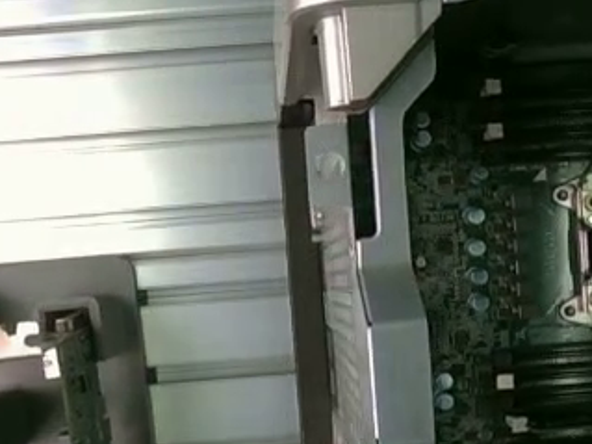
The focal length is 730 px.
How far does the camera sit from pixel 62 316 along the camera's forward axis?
0.326m

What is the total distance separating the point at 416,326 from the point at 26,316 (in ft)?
0.763

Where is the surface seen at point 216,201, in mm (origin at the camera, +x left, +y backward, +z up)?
(40, -371, 10)

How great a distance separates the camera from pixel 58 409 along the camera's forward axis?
357 millimetres

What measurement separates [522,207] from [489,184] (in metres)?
0.019

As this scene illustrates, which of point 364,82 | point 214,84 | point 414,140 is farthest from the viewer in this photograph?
point 214,84

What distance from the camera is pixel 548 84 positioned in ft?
1.177

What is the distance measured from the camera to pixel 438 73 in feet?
1.167

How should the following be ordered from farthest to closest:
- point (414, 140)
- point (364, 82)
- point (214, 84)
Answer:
1. point (214, 84)
2. point (414, 140)
3. point (364, 82)

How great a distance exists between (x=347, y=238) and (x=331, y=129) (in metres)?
0.034

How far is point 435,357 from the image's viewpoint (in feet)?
1.148

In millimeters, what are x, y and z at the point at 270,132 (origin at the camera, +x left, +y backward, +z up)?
(13, -373, 44)

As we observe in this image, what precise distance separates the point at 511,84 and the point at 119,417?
0.250 metres

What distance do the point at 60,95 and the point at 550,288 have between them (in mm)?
260

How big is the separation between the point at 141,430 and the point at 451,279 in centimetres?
17.1

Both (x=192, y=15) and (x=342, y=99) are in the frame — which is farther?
(x=192, y=15)

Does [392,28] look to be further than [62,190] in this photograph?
No

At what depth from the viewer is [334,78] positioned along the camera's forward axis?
0.215m

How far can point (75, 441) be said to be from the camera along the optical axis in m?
0.279

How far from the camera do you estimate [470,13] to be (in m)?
0.283

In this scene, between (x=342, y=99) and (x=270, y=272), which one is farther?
(x=270, y=272)

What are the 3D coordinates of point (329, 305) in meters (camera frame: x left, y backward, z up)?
(-0.015, -0.330, -0.038)

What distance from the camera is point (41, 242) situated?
367 millimetres
